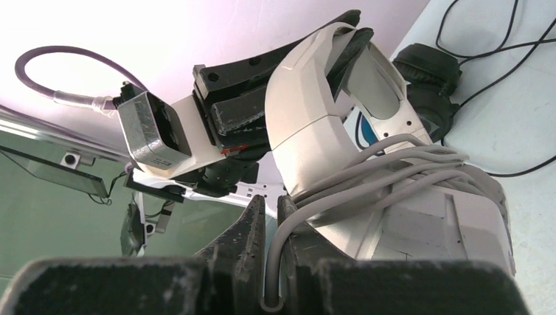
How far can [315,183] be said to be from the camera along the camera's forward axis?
0.480ft

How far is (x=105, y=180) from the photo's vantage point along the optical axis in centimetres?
85.6

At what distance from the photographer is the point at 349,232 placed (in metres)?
0.144

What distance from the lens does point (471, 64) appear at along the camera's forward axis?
486 mm

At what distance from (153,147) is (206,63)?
0.582 meters

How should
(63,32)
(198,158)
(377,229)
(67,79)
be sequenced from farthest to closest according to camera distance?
(67,79), (63,32), (198,158), (377,229)

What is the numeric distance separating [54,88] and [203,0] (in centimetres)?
40.2

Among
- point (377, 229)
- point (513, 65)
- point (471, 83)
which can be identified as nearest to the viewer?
point (377, 229)

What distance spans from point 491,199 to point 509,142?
319 millimetres

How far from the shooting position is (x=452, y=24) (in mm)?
548

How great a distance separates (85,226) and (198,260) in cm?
142.4

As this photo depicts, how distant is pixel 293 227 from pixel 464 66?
51.9cm

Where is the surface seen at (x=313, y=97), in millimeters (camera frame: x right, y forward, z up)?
(17, 153, 29)

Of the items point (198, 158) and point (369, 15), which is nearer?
point (198, 158)

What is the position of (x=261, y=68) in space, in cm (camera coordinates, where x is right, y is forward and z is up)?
(-1.2, 23.1, 6.4)

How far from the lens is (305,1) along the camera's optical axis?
671 millimetres

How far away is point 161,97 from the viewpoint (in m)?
0.766

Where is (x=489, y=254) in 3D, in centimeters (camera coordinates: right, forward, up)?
(8.7, 13.0, -4.0)

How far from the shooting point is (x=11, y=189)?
1.142 m

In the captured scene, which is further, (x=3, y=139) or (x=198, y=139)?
(x=3, y=139)

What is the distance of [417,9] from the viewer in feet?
2.303

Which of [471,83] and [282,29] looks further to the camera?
[282,29]

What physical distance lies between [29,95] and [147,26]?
33.4 centimetres
